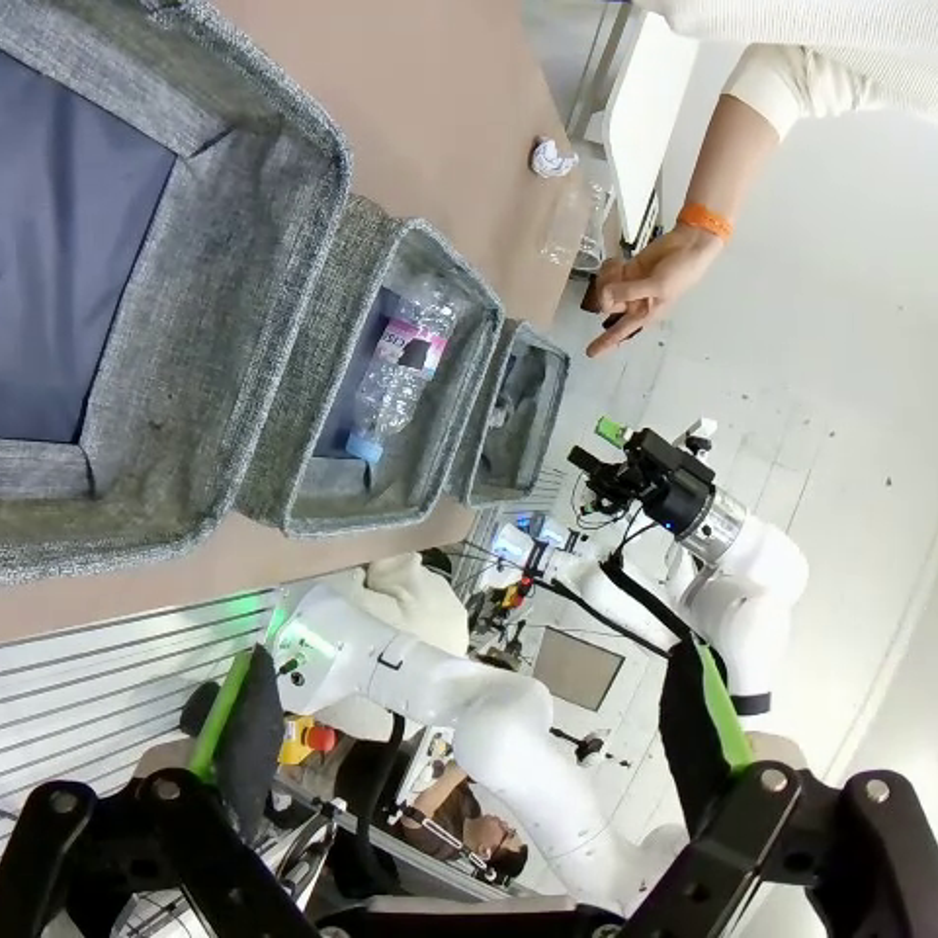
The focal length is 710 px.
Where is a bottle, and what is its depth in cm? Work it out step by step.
Pixel: (413, 342)
Edge pixels: (373, 358), (425, 382)
Size in the image = √((425 − 373)² + (382 − 358)²) = 57 px
Real size ≈ 4.9 cm
Distance = focal length × real size ÷ size in the image = 710 × 4.9 ÷ 57 = 61.0 cm
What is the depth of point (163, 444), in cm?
36.8
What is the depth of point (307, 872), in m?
1.13
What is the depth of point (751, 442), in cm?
342.1
